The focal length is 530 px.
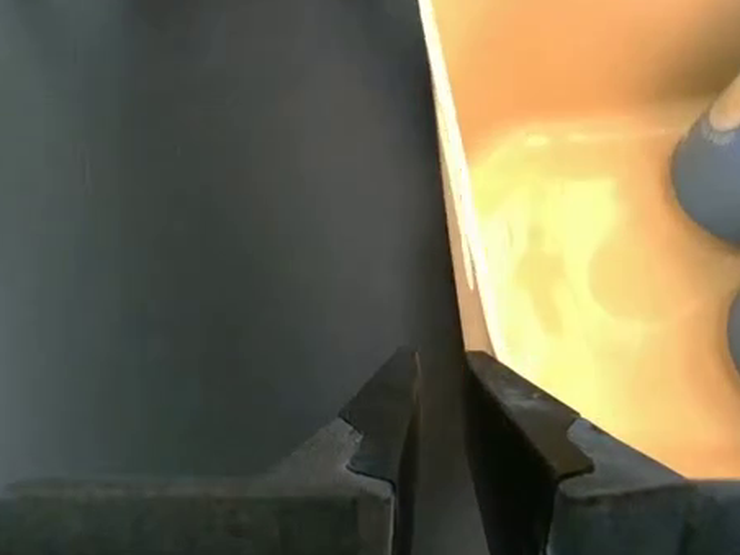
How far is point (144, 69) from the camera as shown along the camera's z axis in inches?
10.84

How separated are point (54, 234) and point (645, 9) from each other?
0.26m

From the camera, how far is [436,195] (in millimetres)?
247

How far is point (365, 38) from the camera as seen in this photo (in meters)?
0.28

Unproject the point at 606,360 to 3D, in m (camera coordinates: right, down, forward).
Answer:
(0.096, 0.034, 0.210)

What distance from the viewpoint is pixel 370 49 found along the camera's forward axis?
273 mm

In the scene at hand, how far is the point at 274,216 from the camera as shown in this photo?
246 millimetres

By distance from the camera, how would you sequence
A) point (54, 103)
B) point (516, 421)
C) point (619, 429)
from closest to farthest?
1. point (516, 421)
2. point (619, 429)
3. point (54, 103)

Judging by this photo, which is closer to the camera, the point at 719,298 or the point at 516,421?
the point at 516,421

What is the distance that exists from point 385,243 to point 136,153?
0.423 ft

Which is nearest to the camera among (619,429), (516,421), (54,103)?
(516,421)

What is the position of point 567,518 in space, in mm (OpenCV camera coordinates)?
(21, 26, 55)

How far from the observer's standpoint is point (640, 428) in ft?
0.66

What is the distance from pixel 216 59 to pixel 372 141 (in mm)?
94

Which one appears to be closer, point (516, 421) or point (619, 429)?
point (516, 421)

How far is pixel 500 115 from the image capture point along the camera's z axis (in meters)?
0.23

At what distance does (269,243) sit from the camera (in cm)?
24.2

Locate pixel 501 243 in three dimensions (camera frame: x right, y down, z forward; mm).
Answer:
(57, -15, 229)

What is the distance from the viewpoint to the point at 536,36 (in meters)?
0.20

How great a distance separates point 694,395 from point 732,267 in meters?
0.06

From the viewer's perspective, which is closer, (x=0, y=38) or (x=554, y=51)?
(x=554, y=51)

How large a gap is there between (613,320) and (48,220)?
25.5cm

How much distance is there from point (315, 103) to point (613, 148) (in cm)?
14.3
